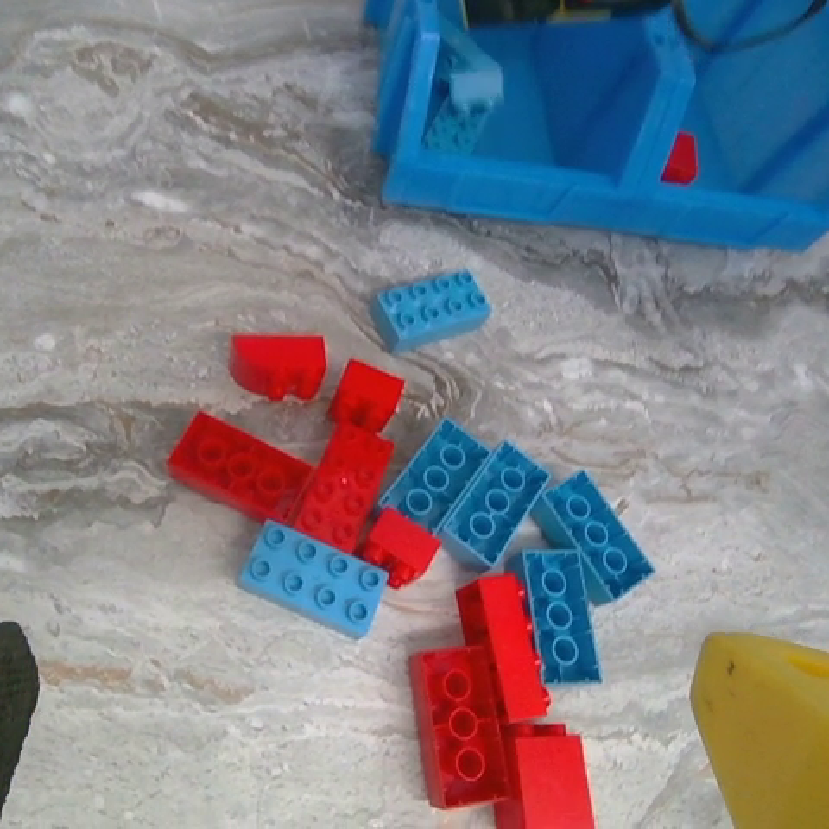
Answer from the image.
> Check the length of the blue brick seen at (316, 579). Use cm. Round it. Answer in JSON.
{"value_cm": 6}
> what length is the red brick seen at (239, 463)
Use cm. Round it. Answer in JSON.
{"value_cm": 6}
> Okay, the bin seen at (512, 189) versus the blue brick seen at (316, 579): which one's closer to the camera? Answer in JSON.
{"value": "blue brick"}
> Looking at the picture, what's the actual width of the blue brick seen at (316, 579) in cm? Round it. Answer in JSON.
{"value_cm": 3}
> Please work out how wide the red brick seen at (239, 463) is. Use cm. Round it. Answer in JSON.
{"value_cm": 3}
